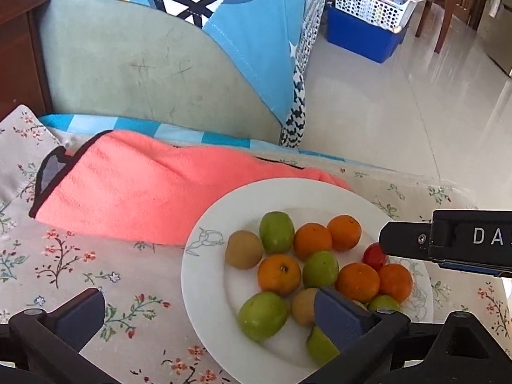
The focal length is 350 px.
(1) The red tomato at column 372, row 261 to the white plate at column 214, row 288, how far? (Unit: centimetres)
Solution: About 12.9 centimetres
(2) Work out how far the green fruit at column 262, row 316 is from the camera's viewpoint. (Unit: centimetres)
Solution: About 21.3 centimetres
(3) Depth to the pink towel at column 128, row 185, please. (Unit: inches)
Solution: About 11.6 inches
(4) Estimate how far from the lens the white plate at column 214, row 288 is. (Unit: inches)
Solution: About 9.6 inches
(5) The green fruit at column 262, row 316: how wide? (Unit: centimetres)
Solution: About 3.4 centimetres
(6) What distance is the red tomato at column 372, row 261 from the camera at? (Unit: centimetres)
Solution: About 25.9 centimetres
